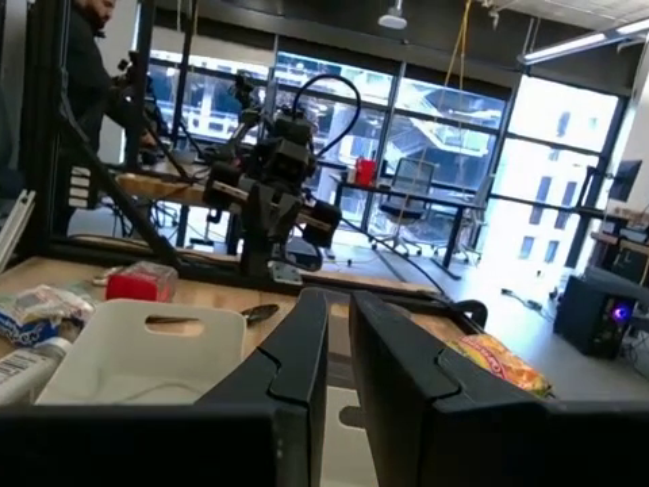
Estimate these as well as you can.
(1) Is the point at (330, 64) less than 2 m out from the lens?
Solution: no
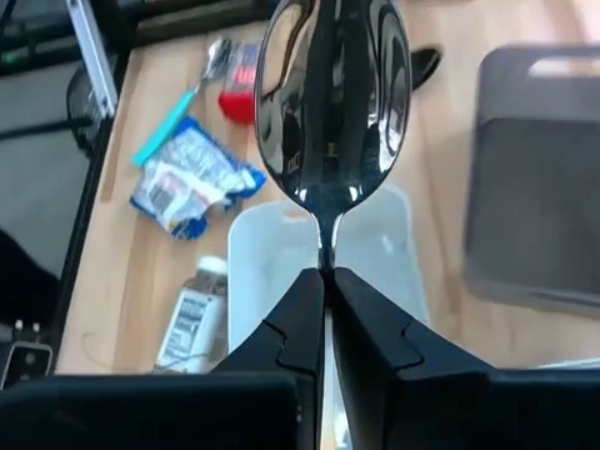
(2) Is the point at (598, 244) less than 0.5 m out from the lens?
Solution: yes
